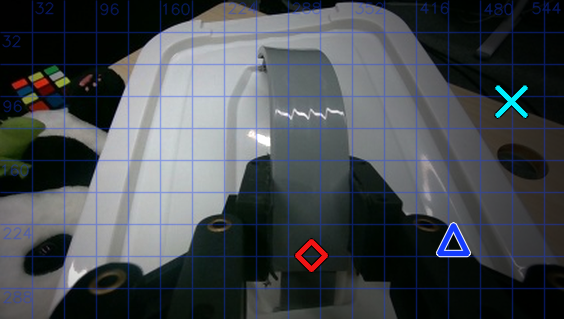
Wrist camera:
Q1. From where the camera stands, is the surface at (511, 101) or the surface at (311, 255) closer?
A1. Should be the surface at (311, 255).

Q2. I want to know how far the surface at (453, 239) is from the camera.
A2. Close to 63 mm.

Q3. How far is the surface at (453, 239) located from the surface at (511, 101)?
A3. My estimate is 1558 mm.

